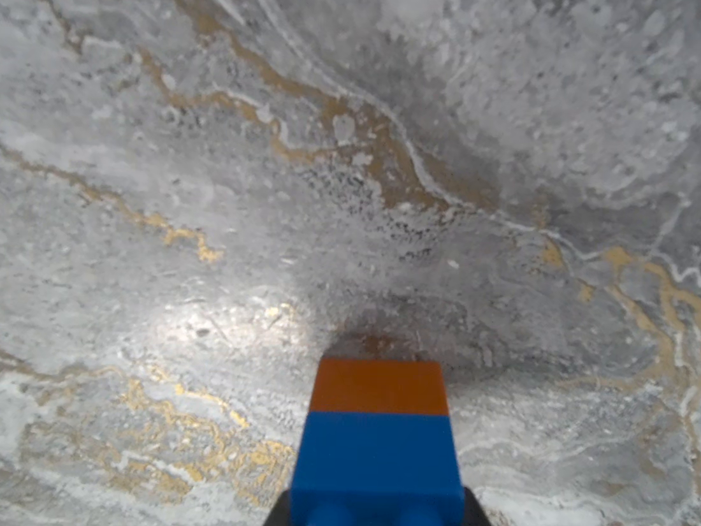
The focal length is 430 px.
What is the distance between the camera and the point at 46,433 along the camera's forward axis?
0.385 feet

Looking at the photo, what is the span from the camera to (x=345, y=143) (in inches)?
3.36

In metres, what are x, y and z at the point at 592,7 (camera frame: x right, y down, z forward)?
(0.043, -0.042, 0.074)

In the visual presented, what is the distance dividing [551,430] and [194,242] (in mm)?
98

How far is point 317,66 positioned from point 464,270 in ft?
0.160

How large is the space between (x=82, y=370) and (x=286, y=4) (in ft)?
0.302

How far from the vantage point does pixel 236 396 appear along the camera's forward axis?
0.359ft

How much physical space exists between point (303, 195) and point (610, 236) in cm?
6.6

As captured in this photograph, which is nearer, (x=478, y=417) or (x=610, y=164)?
(x=610, y=164)

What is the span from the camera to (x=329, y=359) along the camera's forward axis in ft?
0.335

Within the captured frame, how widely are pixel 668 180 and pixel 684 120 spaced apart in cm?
1.1

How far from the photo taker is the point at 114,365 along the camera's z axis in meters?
0.108

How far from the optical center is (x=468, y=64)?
7.9cm

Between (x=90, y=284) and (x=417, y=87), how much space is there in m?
0.082

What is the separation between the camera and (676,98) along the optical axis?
7.8 centimetres

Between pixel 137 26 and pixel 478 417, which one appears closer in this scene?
pixel 137 26

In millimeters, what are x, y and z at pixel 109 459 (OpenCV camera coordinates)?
(-64, 49, 119)

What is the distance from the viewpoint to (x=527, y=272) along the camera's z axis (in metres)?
0.092

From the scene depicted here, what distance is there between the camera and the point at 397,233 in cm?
9.1

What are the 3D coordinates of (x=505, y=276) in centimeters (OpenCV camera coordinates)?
(3.5, 0.3, 9.3)
